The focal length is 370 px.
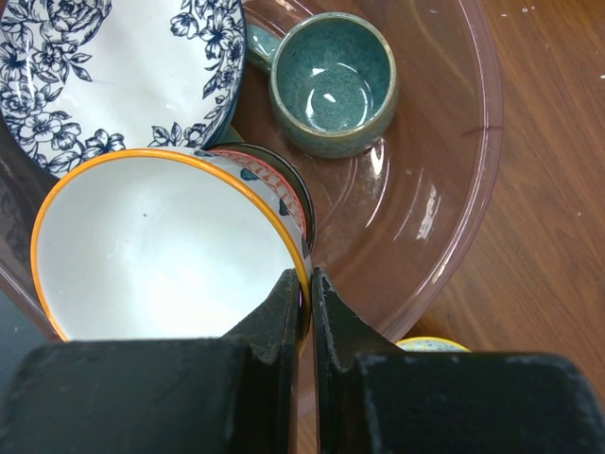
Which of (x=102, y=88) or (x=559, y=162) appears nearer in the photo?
(x=102, y=88)

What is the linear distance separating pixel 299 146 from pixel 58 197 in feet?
0.689

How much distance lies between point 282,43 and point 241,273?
0.187m

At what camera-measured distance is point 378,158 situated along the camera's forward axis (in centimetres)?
36.0

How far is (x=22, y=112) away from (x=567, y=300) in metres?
0.521

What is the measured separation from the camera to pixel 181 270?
0.590 ft

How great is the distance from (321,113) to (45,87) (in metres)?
0.238

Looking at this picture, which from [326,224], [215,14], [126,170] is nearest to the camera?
[126,170]

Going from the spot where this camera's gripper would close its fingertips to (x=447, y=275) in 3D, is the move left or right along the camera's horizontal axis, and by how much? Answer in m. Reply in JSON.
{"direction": "right", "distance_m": 0.079}

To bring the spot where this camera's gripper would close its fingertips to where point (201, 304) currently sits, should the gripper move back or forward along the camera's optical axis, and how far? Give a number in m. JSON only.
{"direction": "forward", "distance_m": 0.031}

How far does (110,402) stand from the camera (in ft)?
0.102

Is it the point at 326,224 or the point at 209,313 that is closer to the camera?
the point at 209,313

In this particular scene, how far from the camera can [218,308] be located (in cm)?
17.9

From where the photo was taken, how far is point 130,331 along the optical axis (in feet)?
0.551

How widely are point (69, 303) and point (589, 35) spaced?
1.482ft

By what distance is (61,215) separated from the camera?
14.1 cm

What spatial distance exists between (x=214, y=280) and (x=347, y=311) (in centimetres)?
9.9

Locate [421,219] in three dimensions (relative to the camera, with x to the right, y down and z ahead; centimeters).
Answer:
(10.8, -1.3, 36.3)

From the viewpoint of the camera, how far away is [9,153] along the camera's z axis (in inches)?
12.55

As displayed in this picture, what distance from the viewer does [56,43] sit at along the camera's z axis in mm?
311

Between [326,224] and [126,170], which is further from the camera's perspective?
[326,224]

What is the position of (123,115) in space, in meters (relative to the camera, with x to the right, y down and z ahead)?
(-0.154, -0.096, 0.304)

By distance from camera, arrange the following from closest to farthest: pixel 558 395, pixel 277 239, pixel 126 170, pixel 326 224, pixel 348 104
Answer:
pixel 558 395, pixel 126 170, pixel 277 239, pixel 348 104, pixel 326 224

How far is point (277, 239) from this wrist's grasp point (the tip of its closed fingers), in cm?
2.2

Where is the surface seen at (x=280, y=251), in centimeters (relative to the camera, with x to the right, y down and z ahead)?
(-1.3, 0.8, 16.2)

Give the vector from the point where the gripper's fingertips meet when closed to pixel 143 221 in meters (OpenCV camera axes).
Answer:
(-0.074, -0.023, 0.019)

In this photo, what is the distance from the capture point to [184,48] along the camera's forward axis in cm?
29.7
